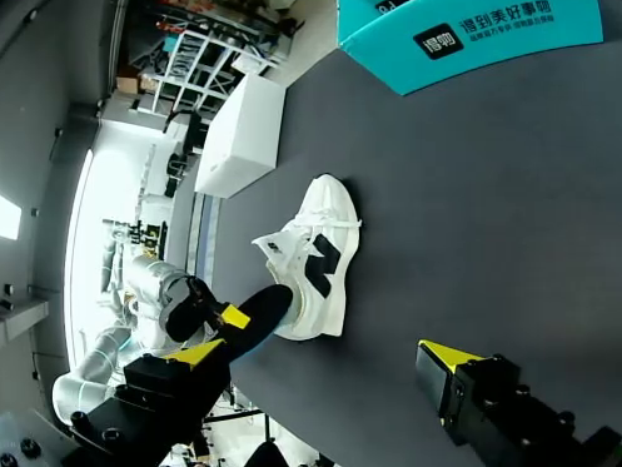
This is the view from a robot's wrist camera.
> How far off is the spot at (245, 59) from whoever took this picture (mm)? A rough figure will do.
Roughly 2907 millimeters.
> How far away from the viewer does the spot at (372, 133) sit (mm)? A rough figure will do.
Estimated at 448 millimeters.
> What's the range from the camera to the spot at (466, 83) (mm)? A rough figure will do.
About 302 millimeters from the camera.
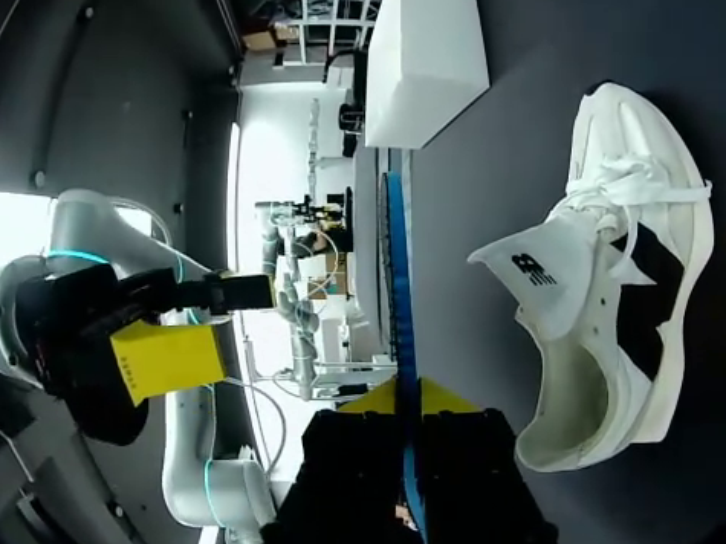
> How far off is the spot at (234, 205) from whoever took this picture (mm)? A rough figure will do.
Roughly 4599 millimeters.
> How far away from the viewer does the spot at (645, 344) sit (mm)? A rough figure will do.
Estimated at 134 millimeters.
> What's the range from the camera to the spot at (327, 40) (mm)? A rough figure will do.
About 4090 millimeters from the camera.
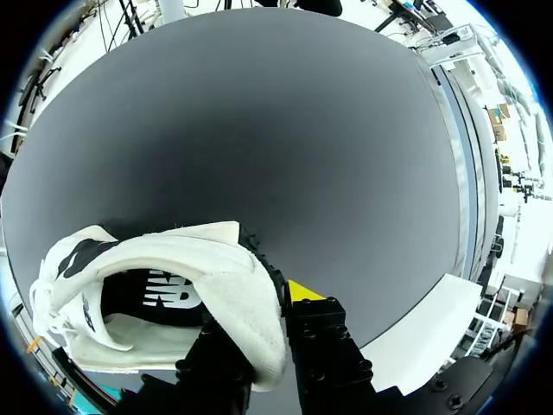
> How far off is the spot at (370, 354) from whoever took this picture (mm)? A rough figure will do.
Roughly 230 millimeters.
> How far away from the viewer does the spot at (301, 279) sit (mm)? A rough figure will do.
Estimated at 214 millimeters.
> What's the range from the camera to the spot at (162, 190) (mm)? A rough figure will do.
About 171 millimeters from the camera.
